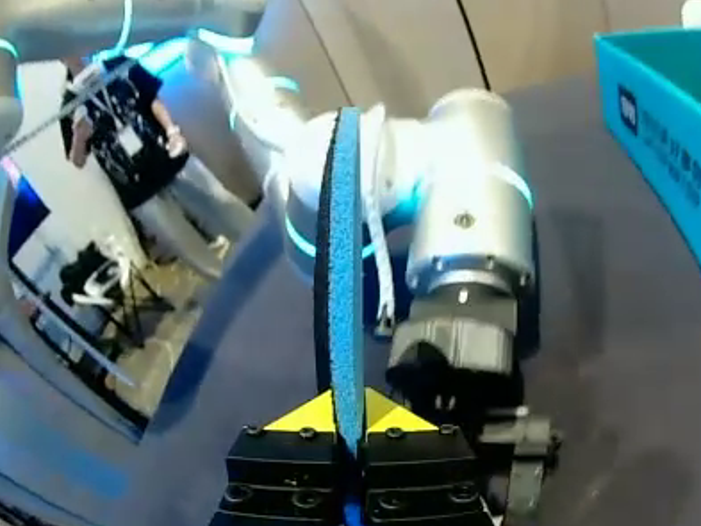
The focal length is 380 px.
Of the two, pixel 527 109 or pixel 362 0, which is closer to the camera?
pixel 527 109

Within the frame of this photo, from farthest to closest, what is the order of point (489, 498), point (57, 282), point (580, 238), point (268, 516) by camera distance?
1. point (57, 282)
2. point (580, 238)
3. point (489, 498)
4. point (268, 516)

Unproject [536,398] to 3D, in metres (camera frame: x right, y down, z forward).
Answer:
(0.145, 0.107, 0.256)

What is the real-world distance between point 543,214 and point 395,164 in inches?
8.46

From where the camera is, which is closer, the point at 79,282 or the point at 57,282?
the point at 79,282

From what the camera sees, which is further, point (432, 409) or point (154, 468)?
point (154, 468)

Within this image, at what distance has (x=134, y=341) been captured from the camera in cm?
209.3

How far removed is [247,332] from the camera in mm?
465

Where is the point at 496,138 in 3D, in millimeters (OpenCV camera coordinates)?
(120, -101, 279)

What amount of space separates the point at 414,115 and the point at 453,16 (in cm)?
57.4

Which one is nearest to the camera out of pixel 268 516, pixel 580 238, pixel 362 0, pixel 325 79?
pixel 268 516

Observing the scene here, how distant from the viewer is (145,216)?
156.9 centimetres

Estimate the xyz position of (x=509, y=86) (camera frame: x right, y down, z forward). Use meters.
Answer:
(0.669, -0.740, 1.356)

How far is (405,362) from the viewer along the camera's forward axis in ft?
0.573

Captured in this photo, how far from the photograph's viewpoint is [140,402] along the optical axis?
1.682 m

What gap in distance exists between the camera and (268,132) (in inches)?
15.23

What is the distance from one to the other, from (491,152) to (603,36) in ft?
1.137

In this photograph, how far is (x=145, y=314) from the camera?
232.6 centimetres

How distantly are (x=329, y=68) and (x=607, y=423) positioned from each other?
1.975 meters

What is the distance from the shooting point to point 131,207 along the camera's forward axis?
1.523 m

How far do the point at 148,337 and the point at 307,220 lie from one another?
2227 mm

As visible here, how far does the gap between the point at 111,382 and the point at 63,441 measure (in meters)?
1.764

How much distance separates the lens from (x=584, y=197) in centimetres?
37.9
